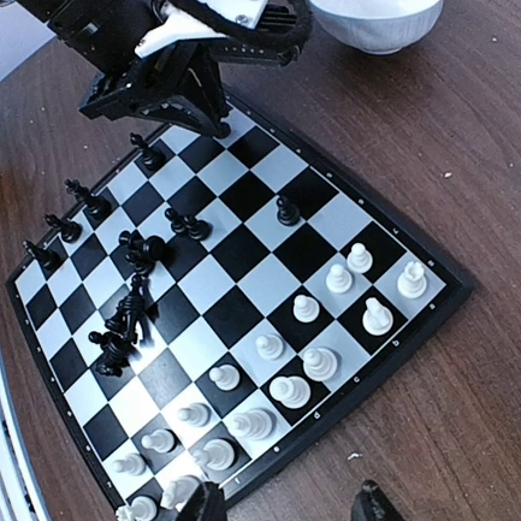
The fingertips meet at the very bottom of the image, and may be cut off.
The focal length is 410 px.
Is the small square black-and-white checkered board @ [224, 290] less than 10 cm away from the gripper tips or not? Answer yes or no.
no
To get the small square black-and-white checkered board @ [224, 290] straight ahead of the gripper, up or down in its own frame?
Go down.
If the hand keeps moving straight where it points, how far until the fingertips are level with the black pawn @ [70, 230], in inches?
9.6 in along the approach axis.
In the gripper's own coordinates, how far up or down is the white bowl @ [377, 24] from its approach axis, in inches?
It's 6.4 in up.
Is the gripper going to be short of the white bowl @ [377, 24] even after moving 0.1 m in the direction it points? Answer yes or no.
yes
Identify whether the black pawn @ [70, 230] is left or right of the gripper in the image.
I'd say left.
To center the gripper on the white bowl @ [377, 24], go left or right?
I'm going with right.
